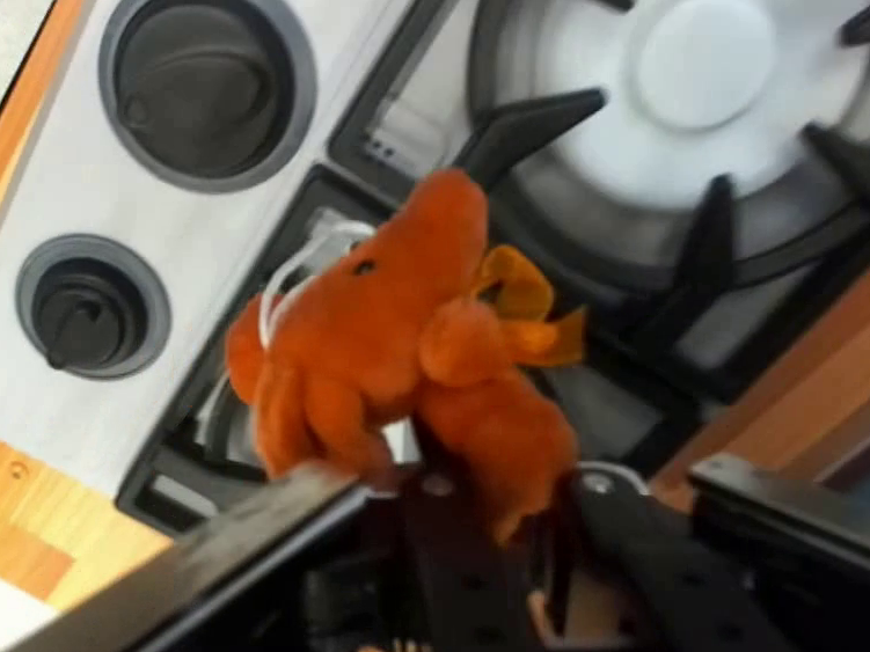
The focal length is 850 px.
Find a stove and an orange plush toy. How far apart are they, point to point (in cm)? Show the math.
Stove: at (229, 38), depth: about 21.9 cm
Orange plush toy: at (389, 349), depth: about 13.2 cm
Gap in the image plane: about 8.9 cm
Depth gap = 21.9 - 13.2 = 8.7 cm
Distance = sqrt(gap in the image plane^2 + depth gap^2) = sqrt(8.9^2 + 8.7^2) = 12.4 cm
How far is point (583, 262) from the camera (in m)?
0.224
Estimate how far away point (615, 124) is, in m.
0.214
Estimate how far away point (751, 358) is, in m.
0.232
